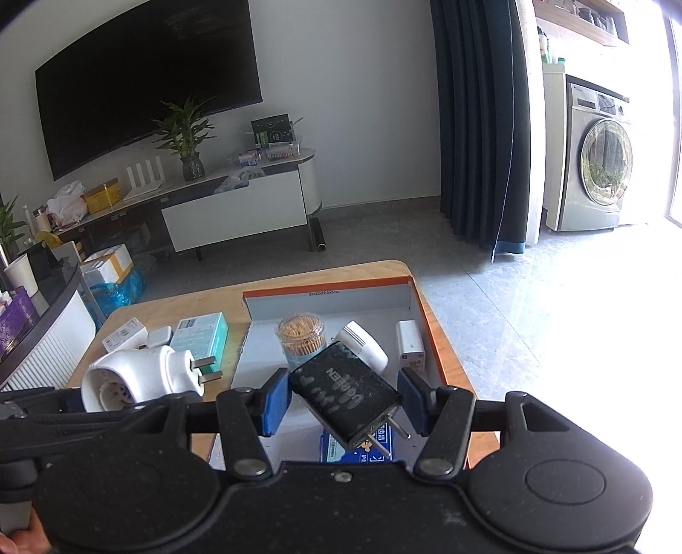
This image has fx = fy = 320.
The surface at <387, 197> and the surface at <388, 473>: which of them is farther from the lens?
the surface at <387, 197>
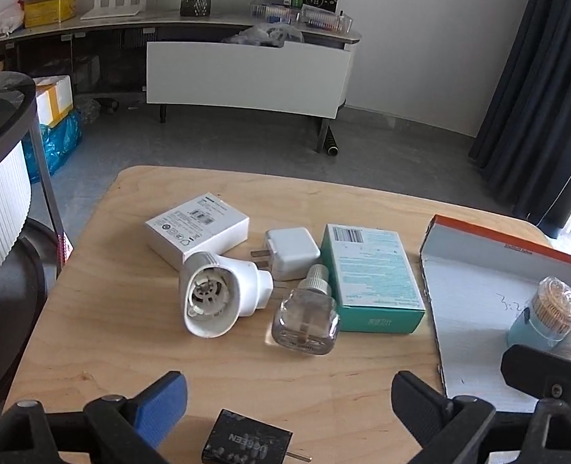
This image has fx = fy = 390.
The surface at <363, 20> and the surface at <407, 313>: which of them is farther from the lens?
the surface at <363, 20>
